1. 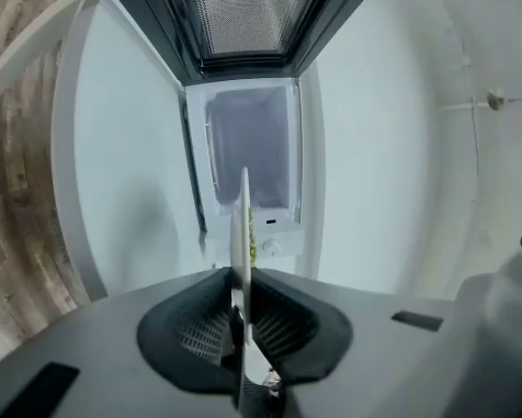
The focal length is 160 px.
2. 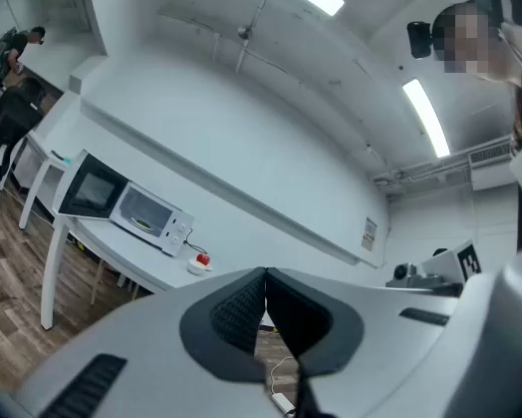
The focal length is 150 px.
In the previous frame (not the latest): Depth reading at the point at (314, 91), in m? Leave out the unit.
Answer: 0.995
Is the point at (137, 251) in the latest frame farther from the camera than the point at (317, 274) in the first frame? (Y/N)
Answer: N
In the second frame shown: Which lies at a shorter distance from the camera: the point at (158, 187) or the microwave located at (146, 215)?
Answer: microwave located at (146, 215)
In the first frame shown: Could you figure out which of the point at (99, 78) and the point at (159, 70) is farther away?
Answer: point at (159, 70)
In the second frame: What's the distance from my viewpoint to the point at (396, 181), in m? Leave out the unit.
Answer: 2.335
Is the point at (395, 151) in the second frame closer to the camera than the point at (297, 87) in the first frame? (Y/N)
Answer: N
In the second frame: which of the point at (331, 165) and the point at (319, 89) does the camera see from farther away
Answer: point at (331, 165)
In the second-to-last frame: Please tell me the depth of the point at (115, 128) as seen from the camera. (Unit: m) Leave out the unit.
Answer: 0.100
